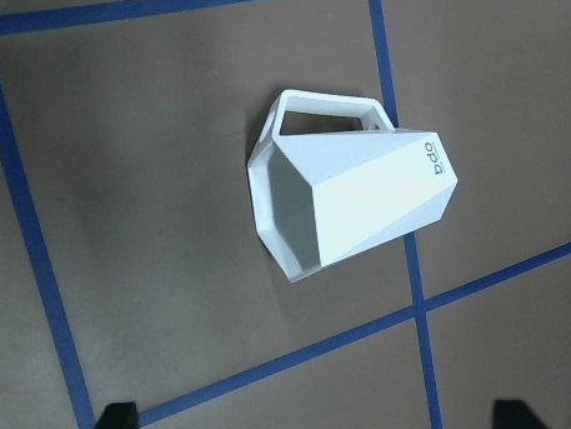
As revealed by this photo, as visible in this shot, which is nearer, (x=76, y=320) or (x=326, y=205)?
(x=326, y=205)

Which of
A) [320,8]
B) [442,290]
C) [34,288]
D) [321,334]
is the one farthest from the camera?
[442,290]

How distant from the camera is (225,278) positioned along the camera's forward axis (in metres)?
0.365

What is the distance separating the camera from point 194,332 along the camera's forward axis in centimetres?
36.1

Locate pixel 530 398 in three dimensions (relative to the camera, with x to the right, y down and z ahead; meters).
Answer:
(0.209, 0.157, 0.503)

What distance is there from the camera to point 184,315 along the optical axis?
35.7 centimetres

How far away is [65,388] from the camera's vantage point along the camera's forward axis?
0.333 meters

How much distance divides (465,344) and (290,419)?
15.6cm

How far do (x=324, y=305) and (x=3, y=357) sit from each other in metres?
0.200

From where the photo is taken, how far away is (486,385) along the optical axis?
477 millimetres

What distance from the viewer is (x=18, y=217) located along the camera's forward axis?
30.9cm

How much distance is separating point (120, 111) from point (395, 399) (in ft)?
0.943

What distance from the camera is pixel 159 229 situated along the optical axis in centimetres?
34.3

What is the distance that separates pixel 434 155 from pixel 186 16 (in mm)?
167

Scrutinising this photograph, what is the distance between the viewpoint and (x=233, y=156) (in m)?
0.356

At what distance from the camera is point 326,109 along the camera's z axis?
1.213 feet

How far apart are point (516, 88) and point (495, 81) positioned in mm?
22

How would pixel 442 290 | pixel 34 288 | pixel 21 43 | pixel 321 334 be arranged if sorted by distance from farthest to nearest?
pixel 442 290 → pixel 321 334 → pixel 34 288 → pixel 21 43

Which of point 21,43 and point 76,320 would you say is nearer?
point 21,43

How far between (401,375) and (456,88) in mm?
216

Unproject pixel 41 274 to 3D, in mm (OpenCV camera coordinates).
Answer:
(-135, 33, 318)

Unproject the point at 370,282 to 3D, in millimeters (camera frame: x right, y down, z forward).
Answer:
(60, 48, 414)

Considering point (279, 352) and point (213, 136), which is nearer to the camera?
point (213, 136)
